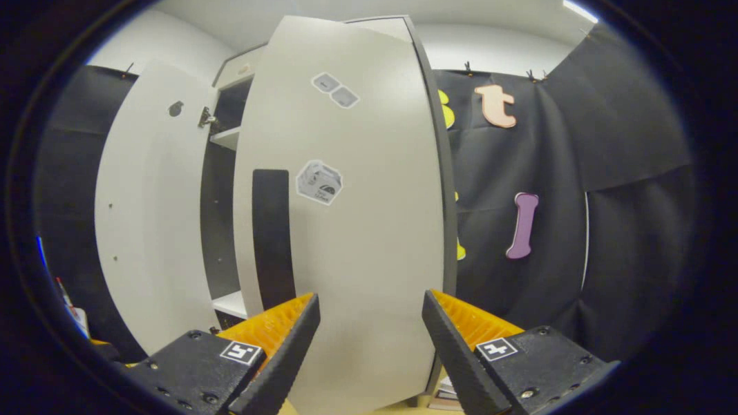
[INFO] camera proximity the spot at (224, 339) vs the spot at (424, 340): the spot at (224, 339)
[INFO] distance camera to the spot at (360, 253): 28.2 centimetres
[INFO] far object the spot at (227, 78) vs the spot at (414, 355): the spot at (227, 78)
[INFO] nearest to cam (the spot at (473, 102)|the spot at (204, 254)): the spot at (204, 254)
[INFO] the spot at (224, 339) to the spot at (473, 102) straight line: 109.0 centimetres
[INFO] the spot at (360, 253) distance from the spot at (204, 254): 38.3 centimetres
